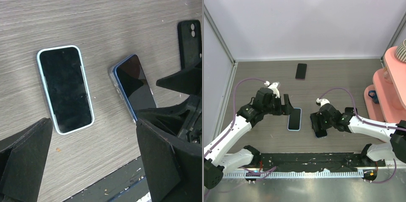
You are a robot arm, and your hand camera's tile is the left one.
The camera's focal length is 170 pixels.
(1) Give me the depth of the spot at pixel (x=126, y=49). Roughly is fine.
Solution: It's 352 mm away.
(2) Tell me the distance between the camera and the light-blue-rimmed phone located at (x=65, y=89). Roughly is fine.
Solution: Its depth is about 288 mm.
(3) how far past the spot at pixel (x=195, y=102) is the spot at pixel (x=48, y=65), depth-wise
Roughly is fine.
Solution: Estimated 64 mm.
